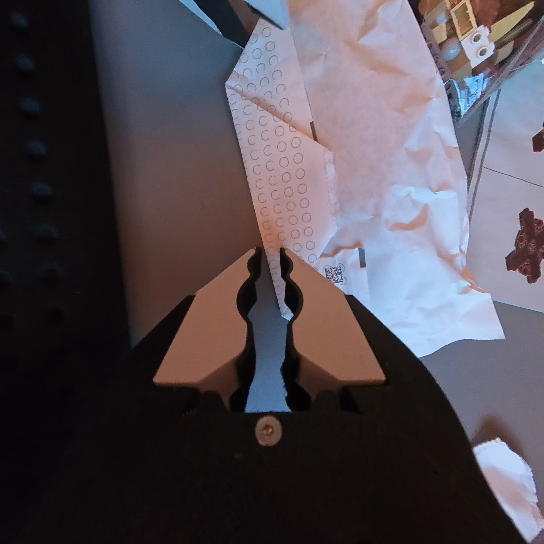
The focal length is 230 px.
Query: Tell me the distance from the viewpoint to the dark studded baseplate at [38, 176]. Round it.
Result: The camera is 12 centimetres from the dark studded baseplate at [38, 176].
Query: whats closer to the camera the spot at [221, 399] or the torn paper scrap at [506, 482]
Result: The spot at [221, 399] is in front.
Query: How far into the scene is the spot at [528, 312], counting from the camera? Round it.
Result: Somewhere near 18 centimetres.
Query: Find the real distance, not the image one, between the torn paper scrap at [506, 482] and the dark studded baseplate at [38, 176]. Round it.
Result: About 37 centimetres apart.
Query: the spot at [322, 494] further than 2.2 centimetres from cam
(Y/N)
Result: Y
